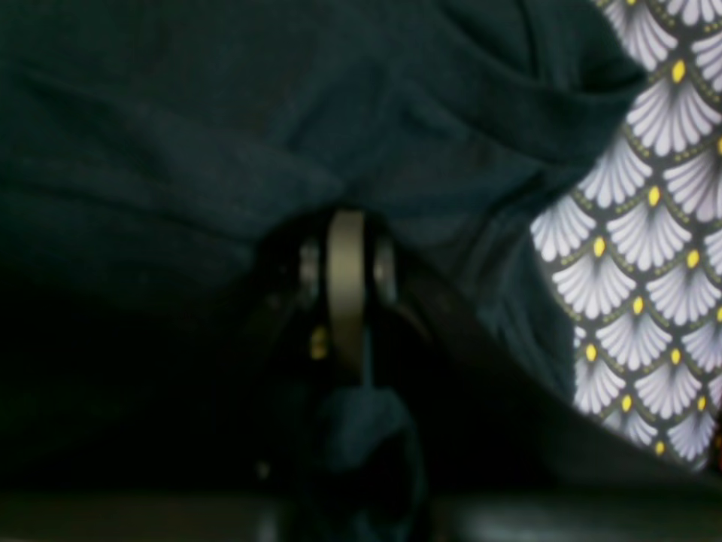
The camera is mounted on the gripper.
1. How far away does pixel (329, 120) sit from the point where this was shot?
10.0 cm.
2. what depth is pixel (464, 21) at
10.2 cm or so.
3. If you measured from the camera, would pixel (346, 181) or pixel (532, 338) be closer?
Pixel (346, 181) is nearer.
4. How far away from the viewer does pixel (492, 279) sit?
The camera is 12.0 cm from pixel (492, 279).
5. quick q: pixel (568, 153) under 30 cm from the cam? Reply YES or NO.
YES.
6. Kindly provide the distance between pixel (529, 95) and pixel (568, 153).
approx 2.0 cm
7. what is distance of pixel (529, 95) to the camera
10.7 cm or so.
